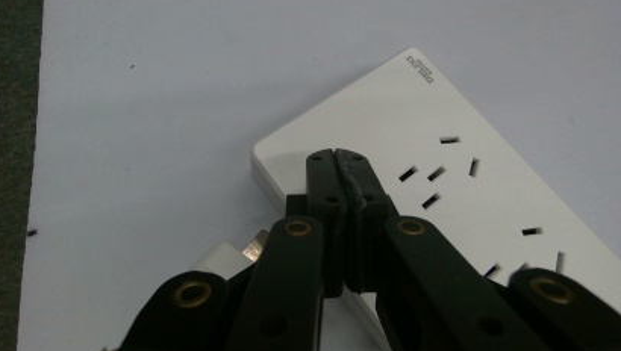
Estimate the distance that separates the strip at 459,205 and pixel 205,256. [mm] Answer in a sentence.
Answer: The Euclidean distance from the strip at 459,205 to pixel 205,256 measures 89 mm.
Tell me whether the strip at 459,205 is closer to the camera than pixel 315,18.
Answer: yes
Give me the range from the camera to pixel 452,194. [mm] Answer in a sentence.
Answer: Judging by eye, pixel 452,194 is 119 mm from the camera.
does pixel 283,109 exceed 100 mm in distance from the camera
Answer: yes
